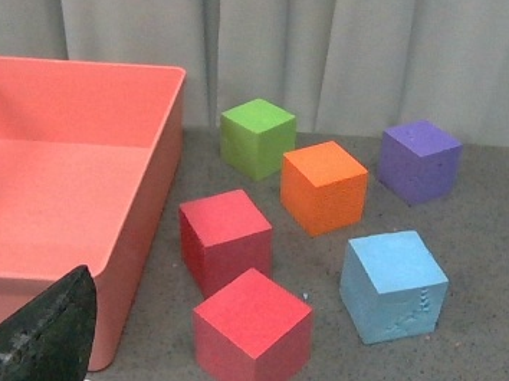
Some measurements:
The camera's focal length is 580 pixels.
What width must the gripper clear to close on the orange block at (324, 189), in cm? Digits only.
9
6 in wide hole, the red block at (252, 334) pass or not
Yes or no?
Yes.
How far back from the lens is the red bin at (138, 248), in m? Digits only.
0.47
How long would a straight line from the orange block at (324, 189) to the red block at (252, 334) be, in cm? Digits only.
19
